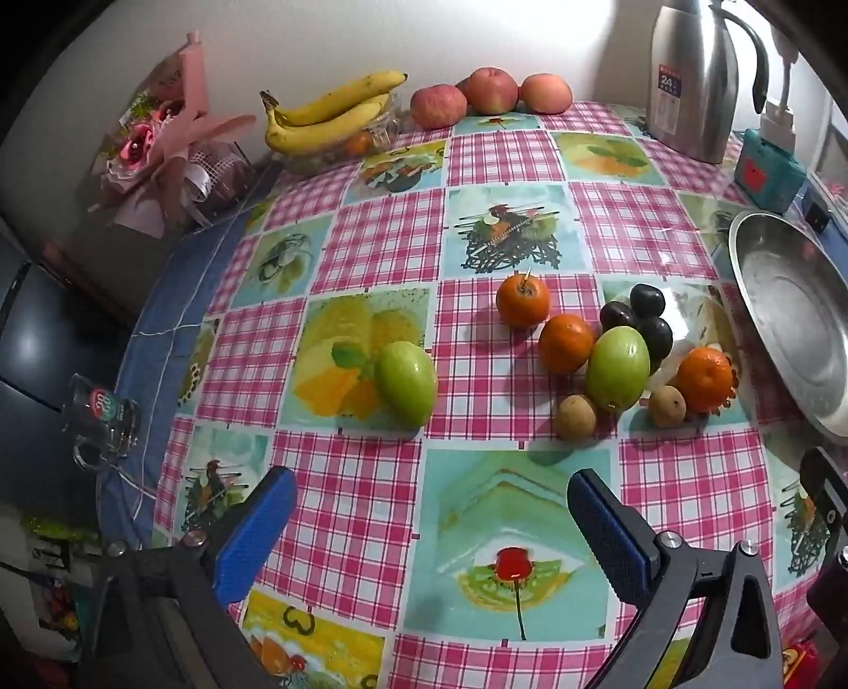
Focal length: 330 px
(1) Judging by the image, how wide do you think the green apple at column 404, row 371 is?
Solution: roughly 35 mm
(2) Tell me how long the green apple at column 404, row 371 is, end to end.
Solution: roughly 50 mm
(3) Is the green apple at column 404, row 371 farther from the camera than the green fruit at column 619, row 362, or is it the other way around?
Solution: the green apple
